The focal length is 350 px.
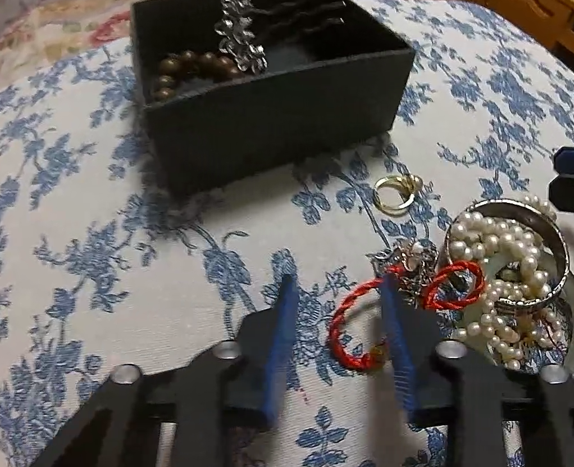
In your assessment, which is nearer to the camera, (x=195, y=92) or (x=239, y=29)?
(x=195, y=92)

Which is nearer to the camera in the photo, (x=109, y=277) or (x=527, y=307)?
(x=527, y=307)

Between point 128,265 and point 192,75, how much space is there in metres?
0.136

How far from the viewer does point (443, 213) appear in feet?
0.534

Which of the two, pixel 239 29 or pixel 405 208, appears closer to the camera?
pixel 405 208

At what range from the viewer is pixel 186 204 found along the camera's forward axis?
0.163 m

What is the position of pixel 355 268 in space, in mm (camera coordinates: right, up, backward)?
(29, -16, -148)

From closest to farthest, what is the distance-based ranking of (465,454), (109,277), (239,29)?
(465,454)
(109,277)
(239,29)

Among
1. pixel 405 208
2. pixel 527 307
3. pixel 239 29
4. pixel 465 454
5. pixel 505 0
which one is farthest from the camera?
pixel 505 0

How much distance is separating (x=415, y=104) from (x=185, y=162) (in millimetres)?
154

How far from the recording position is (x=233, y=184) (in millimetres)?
169

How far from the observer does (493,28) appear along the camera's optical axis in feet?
0.974

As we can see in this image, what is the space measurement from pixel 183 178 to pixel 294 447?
120 millimetres

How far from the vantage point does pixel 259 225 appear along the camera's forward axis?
158mm

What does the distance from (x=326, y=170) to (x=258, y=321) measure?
0.100 meters

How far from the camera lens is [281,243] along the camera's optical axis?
0.153m

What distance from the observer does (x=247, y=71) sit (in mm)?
214

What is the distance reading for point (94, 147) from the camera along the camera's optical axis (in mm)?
181

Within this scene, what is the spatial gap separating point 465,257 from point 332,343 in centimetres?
6.9

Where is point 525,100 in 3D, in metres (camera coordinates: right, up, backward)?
(0.197, 0.109, -0.222)

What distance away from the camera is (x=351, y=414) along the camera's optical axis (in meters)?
0.116

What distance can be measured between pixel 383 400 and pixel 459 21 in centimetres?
37.7

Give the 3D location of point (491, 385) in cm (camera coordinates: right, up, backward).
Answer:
(4.3, -3.5, -6.1)
